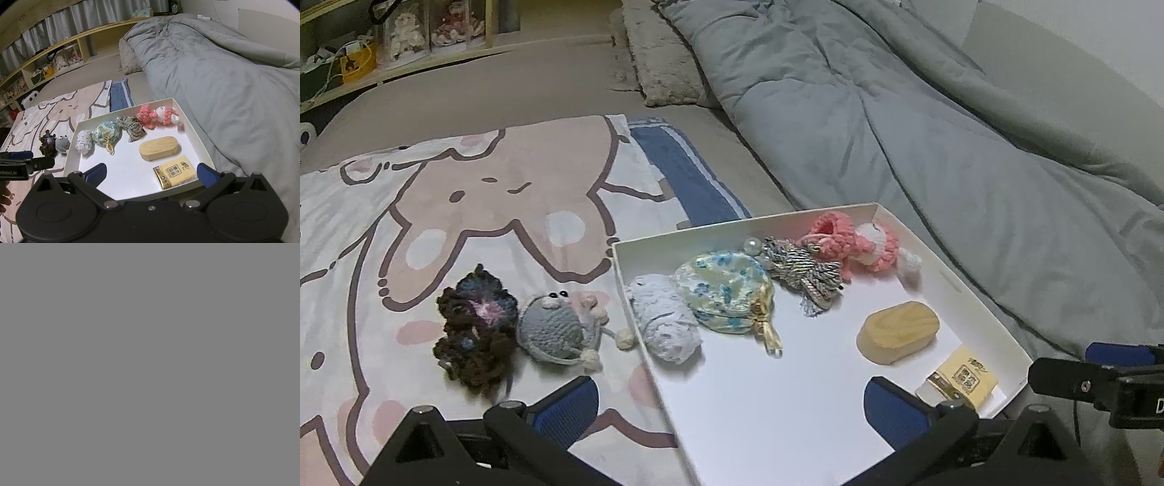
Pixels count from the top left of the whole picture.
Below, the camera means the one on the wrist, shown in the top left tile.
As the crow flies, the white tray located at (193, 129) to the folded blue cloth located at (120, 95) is 15 inches.
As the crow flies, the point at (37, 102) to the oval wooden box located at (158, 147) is 37 inches.
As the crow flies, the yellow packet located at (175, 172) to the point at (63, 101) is 27 inches.
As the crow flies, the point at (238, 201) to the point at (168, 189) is 7 inches.
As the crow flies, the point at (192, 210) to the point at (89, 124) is 17 inches.
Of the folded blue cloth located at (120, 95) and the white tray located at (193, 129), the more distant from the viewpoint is the folded blue cloth.
